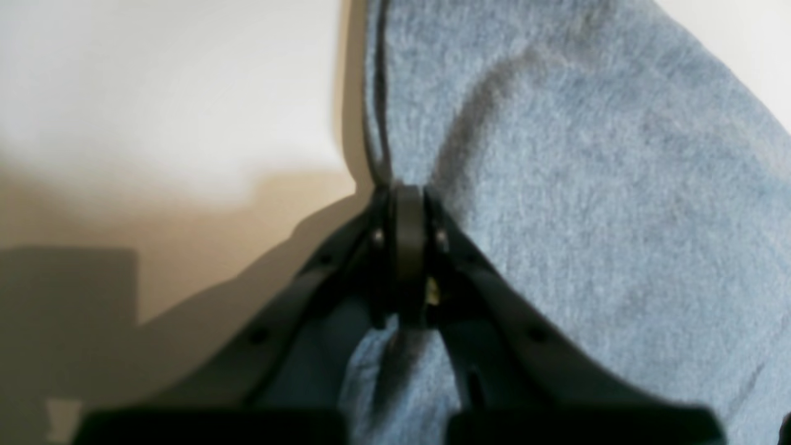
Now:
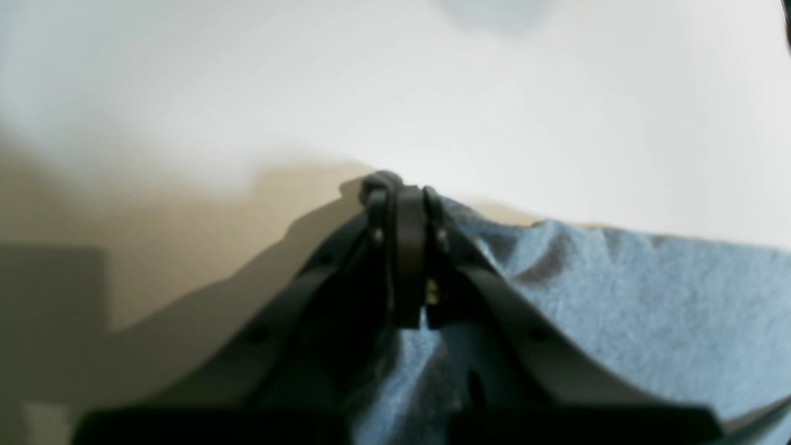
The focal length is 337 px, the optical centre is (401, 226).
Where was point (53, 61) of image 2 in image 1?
out of view
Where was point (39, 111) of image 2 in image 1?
[31, 39]
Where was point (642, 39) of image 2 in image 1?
out of view
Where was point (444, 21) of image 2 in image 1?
out of view
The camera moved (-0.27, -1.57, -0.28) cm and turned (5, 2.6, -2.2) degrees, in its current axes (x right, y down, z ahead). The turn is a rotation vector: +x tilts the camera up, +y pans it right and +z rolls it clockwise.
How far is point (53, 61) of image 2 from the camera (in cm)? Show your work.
Match in image 1: out of view, so can't triangulate
Depth by eye ~ 9.5 cm
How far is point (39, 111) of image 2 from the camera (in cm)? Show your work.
Match in image 1: (31, 39)
Lens distortion: too large to triangulate
Depth by eye ~ 9.4 cm
